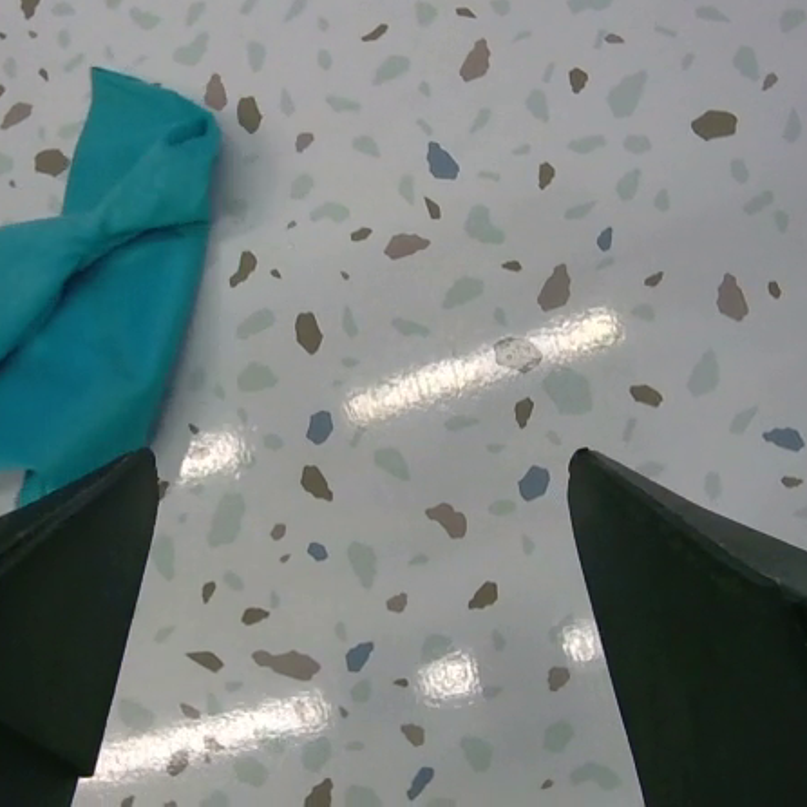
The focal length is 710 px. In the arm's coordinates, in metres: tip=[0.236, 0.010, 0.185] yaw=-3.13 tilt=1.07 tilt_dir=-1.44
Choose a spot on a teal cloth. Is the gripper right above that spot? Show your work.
Teal cloth: at (17, 346)
Spot straight below the gripper: (445, 493)
Gap right in the picture ~ -0.206 m
Gap up in the picture ~ 0.071 m
Picture right, in the arm's axes = (cos(yaw), sin(yaw)) = (cos(-3.13), sin(-3.13)) = (-1.000, -0.012)
Picture up, in the arm's axes = (-sin(yaw), cos(yaw)) = (0.012, -1.000)
Move = gap right * picture right + gap up * picture up = -0.206 * (-1.000, -0.012) + 0.071 * (0.012, -1.000) = (0.207, -0.069) m
Goal = tip + move = (0.236, 0.010) + (0.207, -0.069) = (0.443, -0.059) m
Length of the move = sqrt(0.207**2 + (-0.069)**2) = 0.218 m
Lined up (within 0.02 m)? 0.218 >= 0.02, so no
